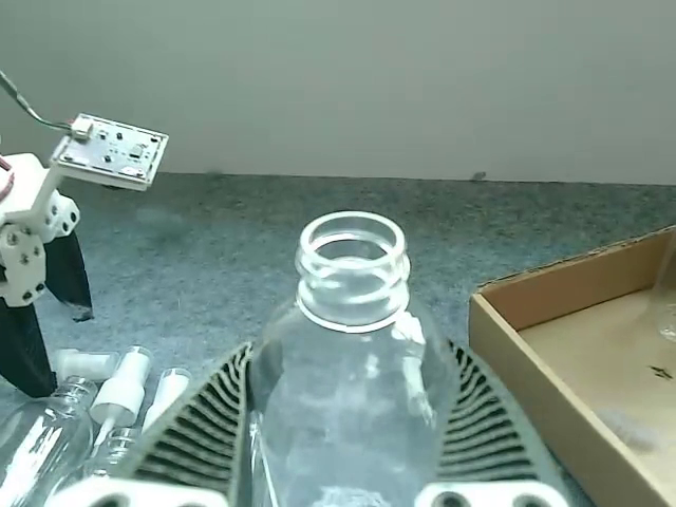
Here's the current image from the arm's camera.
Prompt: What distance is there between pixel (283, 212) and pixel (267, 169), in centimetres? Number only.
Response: 8.8

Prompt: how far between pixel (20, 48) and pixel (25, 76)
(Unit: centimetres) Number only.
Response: 3.0

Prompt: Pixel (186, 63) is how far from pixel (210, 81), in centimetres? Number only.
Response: 2.7

